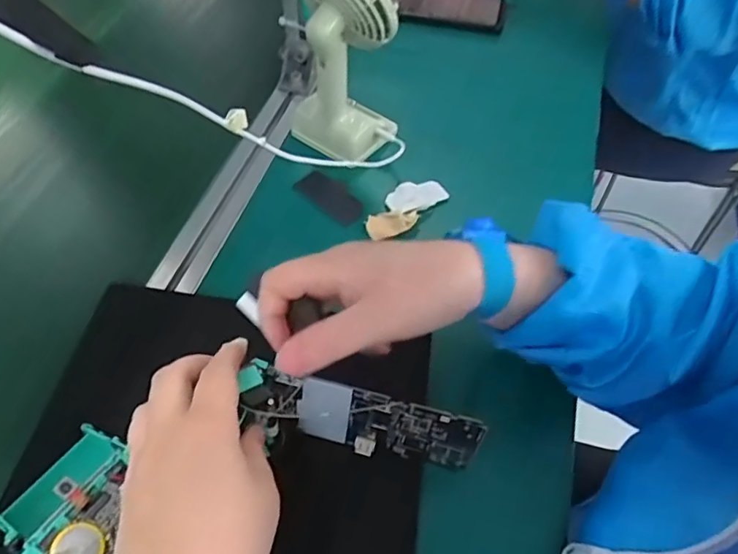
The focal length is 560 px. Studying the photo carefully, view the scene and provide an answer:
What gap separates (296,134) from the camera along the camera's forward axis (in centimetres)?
54.8

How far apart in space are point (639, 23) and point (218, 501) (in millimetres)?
691

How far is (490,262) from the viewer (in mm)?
317

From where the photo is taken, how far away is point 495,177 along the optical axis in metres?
0.987

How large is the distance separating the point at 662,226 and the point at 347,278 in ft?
4.112

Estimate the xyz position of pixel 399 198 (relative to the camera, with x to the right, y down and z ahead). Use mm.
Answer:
(27, -70, 502)

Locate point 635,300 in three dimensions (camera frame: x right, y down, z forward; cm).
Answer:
(15.5, 1.3, 33.0)

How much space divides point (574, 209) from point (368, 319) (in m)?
0.156

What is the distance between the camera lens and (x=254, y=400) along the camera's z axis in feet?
0.994

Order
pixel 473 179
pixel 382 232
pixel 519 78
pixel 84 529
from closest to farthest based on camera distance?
1. pixel 84 529
2. pixel 382 232
3. pixel 519 78
4. pixel 473 179

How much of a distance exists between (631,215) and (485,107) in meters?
0.679

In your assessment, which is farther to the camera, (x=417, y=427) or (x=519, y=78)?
(x=519, y=78)

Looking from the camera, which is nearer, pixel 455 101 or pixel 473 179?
pixel 455 101

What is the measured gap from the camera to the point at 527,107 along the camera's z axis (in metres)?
0.866

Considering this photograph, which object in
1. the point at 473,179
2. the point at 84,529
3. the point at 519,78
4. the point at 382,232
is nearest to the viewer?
the point at 84,529

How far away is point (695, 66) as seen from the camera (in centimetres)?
71.6

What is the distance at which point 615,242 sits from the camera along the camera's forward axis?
34.3 centimetres

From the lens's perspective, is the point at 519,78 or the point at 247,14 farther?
the point at 247,14

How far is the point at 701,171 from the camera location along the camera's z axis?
0.854 m

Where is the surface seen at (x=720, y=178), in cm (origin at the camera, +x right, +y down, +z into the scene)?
(54.5, -15.3, 88.4)

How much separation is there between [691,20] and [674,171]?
0.324m

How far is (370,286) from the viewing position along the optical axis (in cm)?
30.0

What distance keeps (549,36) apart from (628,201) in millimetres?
651
